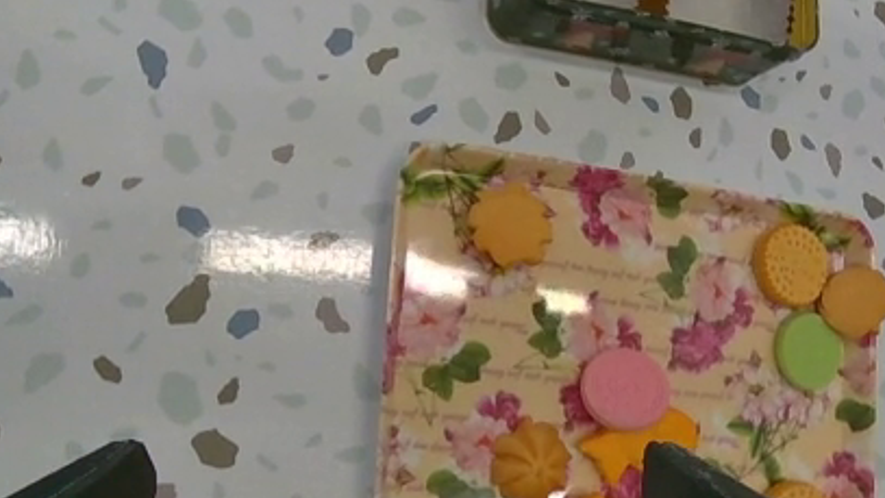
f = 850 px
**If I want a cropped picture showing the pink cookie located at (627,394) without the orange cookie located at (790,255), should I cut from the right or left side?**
right

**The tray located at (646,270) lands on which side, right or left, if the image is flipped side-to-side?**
left

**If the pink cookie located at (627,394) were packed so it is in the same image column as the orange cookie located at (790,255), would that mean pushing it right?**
yes

